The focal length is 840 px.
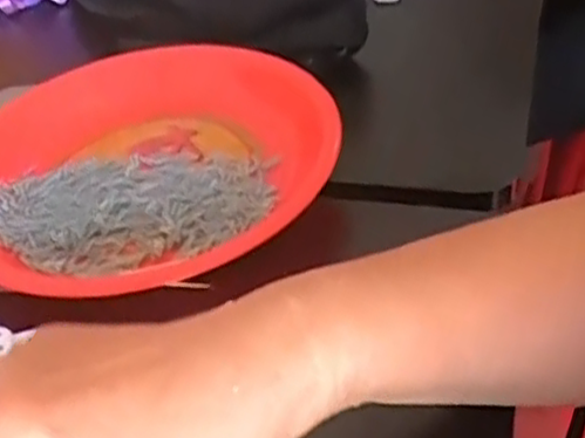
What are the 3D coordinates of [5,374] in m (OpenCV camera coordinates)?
(-0.080, 0.043, 0.236)

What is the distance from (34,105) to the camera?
52.3cm

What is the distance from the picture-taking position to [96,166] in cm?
50.6

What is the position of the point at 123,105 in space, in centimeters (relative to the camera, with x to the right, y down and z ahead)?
(-10.8, -7.2, 54.0)

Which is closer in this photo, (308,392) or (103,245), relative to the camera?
(308,392)

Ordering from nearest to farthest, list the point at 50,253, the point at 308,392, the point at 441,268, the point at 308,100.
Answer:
the point at 308,392 → the point at 441,268 → the point at 50,253 → the point at 308,100

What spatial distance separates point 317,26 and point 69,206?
0.771 feet

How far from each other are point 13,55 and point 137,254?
0.391m

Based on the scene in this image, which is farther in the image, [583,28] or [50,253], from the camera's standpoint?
[583,28]

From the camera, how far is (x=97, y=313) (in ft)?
1.427

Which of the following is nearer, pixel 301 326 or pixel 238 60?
pixel 301 326

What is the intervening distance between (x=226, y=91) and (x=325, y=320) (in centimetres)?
30.8

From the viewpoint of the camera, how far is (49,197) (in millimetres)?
488

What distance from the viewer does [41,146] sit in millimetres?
531

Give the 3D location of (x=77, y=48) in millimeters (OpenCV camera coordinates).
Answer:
(-198, -157, 777)

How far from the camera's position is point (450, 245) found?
0.311m

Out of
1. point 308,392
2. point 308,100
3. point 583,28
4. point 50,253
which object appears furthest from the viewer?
point 583,28

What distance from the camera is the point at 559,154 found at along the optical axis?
1.255m

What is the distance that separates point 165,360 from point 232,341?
0.021 m

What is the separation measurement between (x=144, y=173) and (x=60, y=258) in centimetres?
7.4

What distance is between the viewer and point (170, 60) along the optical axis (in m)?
0.546

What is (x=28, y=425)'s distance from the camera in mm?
223

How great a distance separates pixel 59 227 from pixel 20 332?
7.3cm
